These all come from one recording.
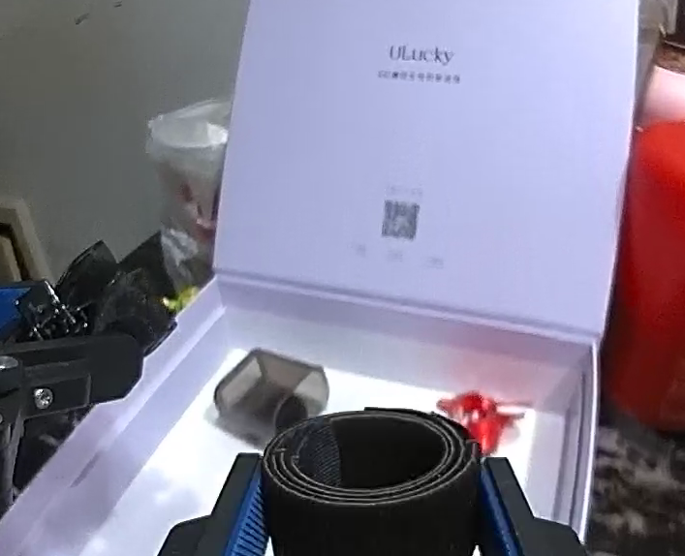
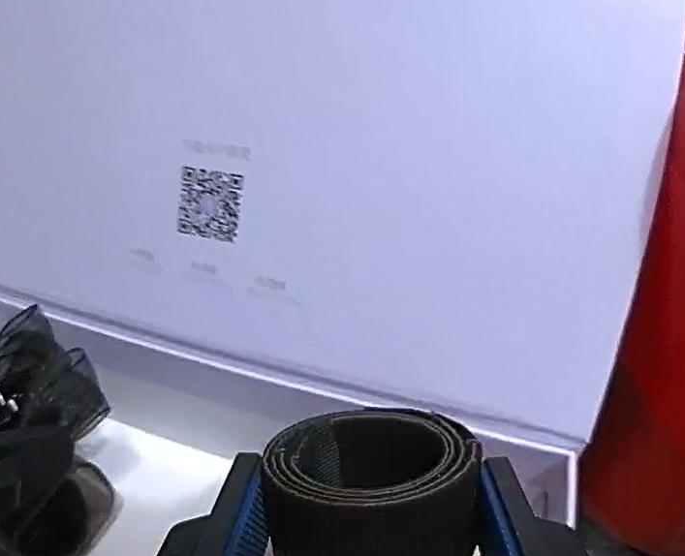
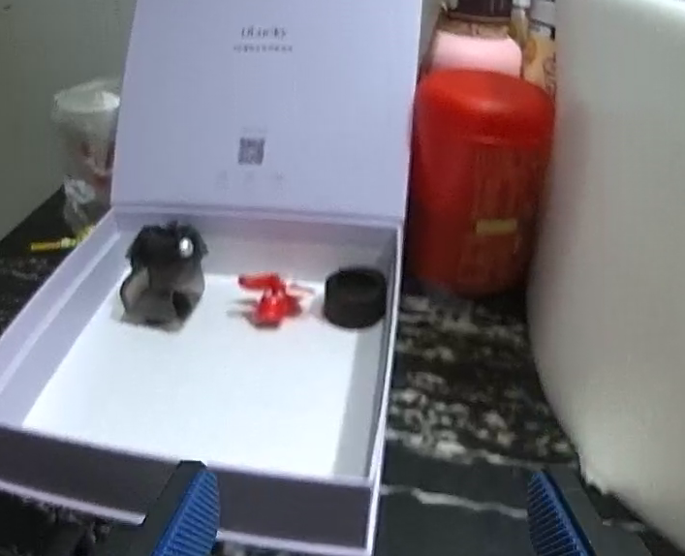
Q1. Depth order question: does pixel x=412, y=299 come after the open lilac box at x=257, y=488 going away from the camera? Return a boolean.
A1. True

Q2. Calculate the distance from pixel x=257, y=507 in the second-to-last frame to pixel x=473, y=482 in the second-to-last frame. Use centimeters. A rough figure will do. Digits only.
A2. 4

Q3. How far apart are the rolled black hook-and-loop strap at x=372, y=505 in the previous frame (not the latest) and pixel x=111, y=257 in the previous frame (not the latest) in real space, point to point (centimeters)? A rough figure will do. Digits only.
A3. 12

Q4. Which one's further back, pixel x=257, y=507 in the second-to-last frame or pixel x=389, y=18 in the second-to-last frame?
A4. pixel x=389, y=18 in the second-to-last frame

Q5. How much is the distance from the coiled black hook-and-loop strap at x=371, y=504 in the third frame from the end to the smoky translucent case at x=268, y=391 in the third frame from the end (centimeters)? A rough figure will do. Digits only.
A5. 21

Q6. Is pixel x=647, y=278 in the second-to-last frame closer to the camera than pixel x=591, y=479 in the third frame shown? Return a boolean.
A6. True

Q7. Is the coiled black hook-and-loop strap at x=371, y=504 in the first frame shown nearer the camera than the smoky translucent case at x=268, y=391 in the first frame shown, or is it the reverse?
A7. coiled black hook-and-loop strap

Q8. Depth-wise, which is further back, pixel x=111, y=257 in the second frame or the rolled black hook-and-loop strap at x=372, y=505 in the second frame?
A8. pixel x=111, y=257 in the second frame

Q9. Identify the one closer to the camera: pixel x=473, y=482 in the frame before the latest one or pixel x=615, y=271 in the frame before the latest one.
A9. pixel x=473, y=482 in the frame before the latest one

